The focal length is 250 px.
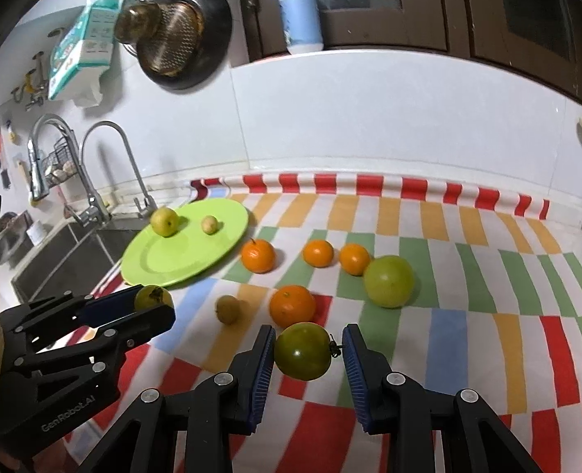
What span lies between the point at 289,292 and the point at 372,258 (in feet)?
0.396

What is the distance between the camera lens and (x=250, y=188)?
19.03 inches

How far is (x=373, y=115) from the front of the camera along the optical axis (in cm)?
35.1

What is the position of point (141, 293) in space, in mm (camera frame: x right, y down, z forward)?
(-101, 35, 145)

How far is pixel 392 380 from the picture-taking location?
7.0cm

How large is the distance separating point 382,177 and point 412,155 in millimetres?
66

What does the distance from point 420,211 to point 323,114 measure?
218 mm

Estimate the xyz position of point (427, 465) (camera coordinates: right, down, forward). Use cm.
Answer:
(3.1, 5.2, 3.3)

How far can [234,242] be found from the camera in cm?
32.1

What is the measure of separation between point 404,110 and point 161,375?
0.465 metres

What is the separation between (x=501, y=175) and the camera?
314 millimetres

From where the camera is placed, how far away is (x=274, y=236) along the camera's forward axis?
35.3cm

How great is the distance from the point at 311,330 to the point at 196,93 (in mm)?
483

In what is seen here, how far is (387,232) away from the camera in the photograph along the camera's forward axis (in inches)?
12.63

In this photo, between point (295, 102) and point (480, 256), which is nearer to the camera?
point (480, 256)

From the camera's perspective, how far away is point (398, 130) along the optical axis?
1.149 ft

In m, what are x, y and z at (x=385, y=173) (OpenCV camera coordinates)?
(0.152, -0.107, 0.387)

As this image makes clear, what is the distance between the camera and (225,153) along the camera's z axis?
0.479 metres

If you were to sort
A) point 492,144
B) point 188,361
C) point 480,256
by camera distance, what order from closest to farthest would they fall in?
point 188,361, point 480,256, point 492,144

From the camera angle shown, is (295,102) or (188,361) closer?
(188,361)

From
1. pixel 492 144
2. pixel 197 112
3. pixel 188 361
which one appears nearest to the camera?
pixel 188 361

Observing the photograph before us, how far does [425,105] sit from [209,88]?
374mm

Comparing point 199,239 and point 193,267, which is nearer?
point 193,267
